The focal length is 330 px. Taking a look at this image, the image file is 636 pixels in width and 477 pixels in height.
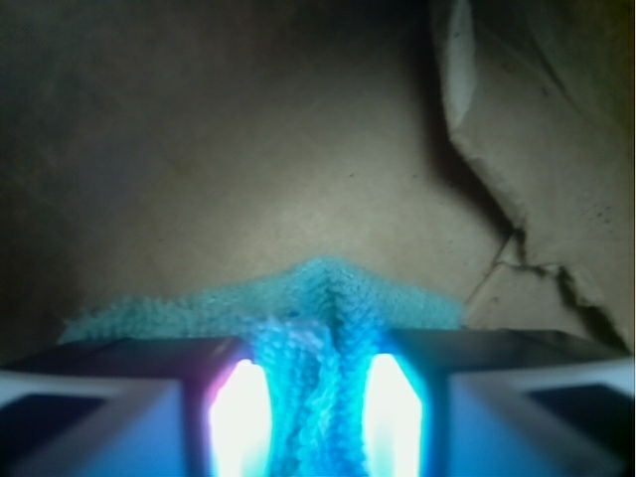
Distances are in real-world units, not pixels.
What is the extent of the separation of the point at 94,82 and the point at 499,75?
96 millimetres

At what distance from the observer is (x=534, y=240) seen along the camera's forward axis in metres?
0.075

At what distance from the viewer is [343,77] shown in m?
0.080

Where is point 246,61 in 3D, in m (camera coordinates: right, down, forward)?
(-0.012, -0.041, 0.072)

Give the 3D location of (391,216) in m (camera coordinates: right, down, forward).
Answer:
(0.021, -0.006, 0.077)

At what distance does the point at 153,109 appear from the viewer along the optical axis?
0.216 feet

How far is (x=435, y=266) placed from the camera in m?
0.076

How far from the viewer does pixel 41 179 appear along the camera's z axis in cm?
5.9

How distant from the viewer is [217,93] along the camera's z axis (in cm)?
7.1

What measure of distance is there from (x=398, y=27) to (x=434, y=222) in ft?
0.173

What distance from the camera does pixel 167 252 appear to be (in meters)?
0.070

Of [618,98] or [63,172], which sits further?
[618,98]

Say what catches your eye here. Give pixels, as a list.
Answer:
- blue cloth [328, 297]

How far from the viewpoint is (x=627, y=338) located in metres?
0.072

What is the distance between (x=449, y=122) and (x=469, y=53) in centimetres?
1.4

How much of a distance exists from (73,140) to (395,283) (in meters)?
0.073

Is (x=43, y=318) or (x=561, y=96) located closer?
(x=43, y=318)
